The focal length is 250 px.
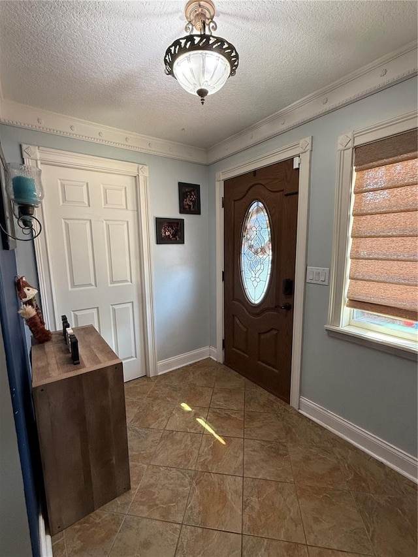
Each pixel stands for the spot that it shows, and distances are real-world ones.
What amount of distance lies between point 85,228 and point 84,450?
1673 mm

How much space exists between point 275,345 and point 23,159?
252 centimetres

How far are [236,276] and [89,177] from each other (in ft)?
5.36

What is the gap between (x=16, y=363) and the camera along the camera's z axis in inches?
39.8

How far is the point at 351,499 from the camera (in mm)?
1365

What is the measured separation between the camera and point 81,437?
4.16 feet

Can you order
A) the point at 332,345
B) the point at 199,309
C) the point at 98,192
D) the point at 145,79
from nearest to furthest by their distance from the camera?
the point at 145,79 → the point at 332,345 → the point at 98,192 → the point at 199,309

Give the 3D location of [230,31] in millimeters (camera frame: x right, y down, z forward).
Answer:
(104, -1176, 1188)

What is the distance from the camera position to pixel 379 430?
1.61m

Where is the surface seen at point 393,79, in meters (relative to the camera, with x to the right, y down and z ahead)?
(1.02, -1.10, 1.38)

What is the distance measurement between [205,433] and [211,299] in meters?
1.43

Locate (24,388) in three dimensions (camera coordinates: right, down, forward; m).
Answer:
(-0.91, 0.55, 1.23)

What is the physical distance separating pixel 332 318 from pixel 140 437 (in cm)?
164

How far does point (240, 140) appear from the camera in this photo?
232cm

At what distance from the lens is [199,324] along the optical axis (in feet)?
9.78

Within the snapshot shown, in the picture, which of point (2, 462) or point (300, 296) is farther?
point (300, 296)

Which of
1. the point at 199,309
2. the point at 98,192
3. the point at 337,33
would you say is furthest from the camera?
the point at 199,309

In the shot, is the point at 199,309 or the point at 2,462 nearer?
the point at 2,462

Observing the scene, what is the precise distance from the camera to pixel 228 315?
2750 millimetres

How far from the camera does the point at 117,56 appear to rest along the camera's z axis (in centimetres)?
132

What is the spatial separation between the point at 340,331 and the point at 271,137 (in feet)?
5.34

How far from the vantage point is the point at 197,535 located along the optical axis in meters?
1.21
